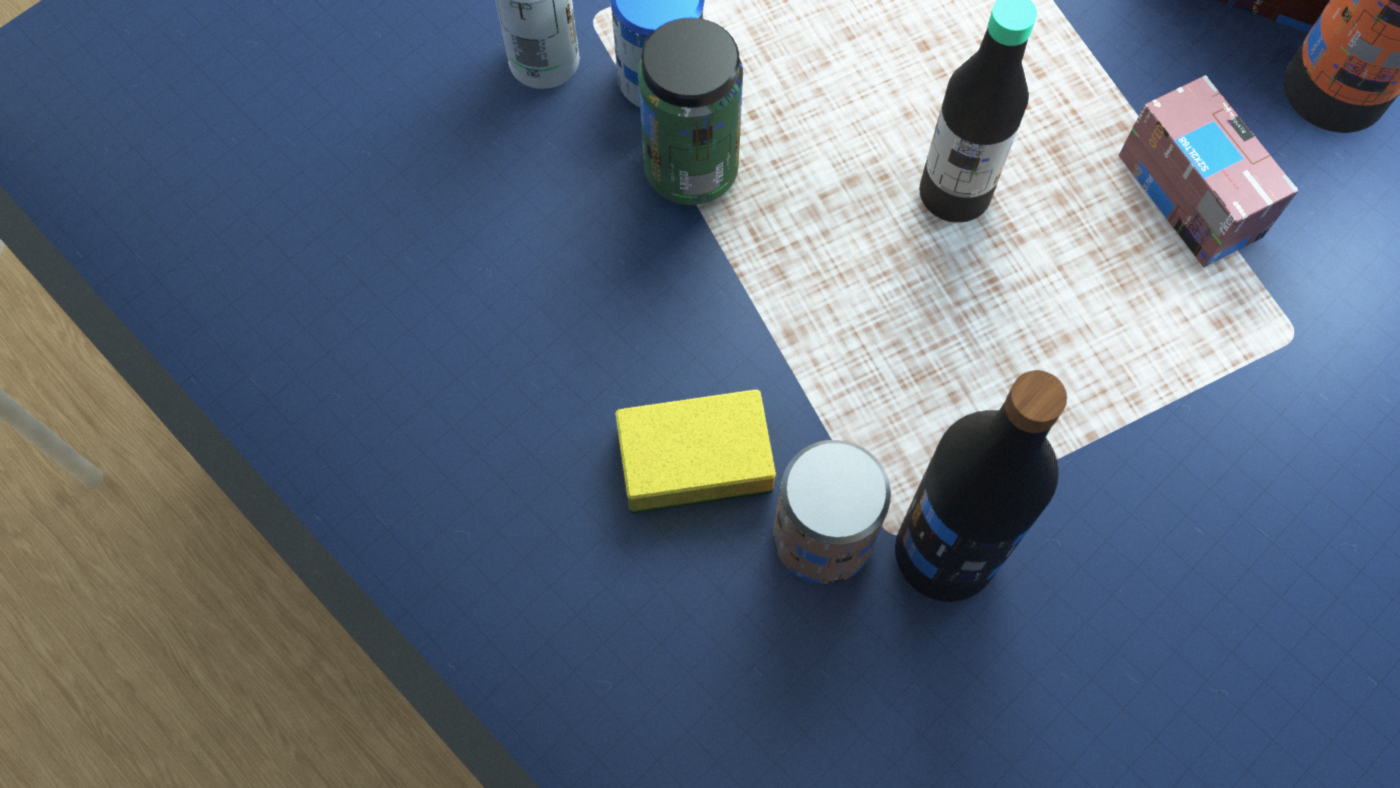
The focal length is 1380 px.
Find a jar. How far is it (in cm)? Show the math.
Location: (690, 110)
Edges: (640, 111), (740, 111)
Size in the image = 740 - 640 = 100 px
Physical size ≈ 7.4 cm
Distance = focal length × physical size / size in the image = 1380 × 7.4 / 100 = 102.1 cm
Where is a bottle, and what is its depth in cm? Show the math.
Location: (982, 492)
Edges: (937, 447), (1035, 520)
Size in the image = √((1035 - 937)² + (520 - 447)²) = 122 px
Physical size ≈ 7.2 cm
Distance = focal length × physical size / size in the image = 1380 × 7.2 / 122 = 81.4 cm
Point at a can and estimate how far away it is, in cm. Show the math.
Location: (830, 510)
Edges: (779, 495), (880, 528)
Size in the image = √((880 - 779)² + (528 - 495)²) = 106 px
Physical size ≈ 7.0 cm
Distance = focal length × physical size / size in the image = 1380 × 7.0 / 106 = 91.1 cm
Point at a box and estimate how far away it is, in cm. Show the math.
Location: (1206, 171)
Edges: (1153, 100), (1258, 239)
Size in the image = √((1258 - 1153)² + (239 - 100)²) = 174 px
Physical size ≈ 13.8 cm
Distance = focal length × physical size / size in the image = 1380 × 13.8 / 174 = 109.4 cm
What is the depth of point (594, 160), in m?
1.147
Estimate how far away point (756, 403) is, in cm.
102.4
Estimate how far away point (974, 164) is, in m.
1.043
